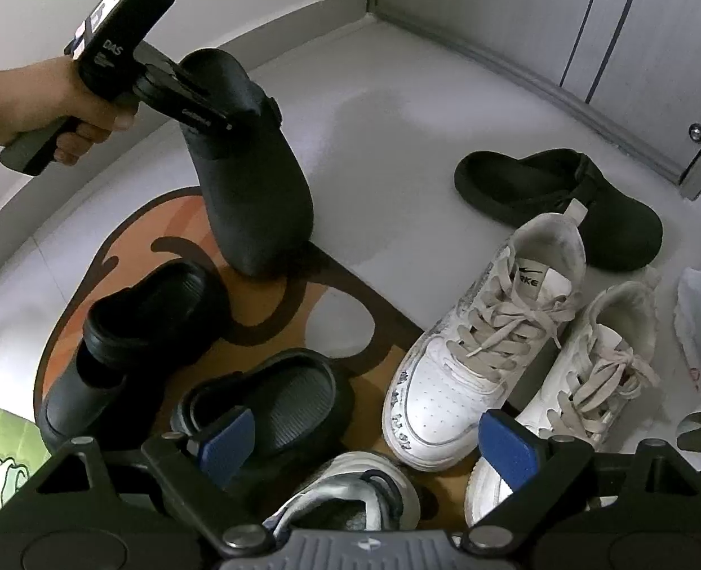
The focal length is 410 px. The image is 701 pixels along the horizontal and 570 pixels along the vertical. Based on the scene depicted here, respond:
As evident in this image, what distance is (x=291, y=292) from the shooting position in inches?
18.26

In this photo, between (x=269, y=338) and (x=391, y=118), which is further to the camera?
(x=391, y=118)

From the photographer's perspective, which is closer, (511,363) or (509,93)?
(511,363)

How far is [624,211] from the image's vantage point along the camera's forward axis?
1.435 ft

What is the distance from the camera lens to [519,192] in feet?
1.608

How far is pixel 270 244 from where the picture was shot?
0.405 metres

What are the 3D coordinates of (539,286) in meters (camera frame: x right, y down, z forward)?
(0.168, -0.001, 0.350)

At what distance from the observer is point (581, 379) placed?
308 mm

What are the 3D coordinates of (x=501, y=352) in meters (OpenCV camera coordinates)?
(0.127, 0.055, 0.338)

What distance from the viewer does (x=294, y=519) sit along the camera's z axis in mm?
263

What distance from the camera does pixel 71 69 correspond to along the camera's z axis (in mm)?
219

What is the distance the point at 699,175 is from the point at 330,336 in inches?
25.05

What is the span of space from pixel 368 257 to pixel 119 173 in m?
0.427

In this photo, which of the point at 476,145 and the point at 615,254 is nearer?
the point at 615,254

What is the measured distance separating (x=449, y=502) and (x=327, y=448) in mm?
126

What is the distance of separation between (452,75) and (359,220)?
1.235 ft

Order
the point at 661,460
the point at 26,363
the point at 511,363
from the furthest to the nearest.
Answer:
the point at 26,363, the point at 511,363, the point at 661,460

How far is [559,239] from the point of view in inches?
15.21

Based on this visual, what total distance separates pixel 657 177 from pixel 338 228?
0.548 meters

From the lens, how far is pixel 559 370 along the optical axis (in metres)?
0.334

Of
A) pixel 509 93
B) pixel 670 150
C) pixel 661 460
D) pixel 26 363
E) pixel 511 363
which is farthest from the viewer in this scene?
pixel 509 93

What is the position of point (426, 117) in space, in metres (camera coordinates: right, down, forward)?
(0.115, -0.261, 0.614)

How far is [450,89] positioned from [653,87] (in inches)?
13.71
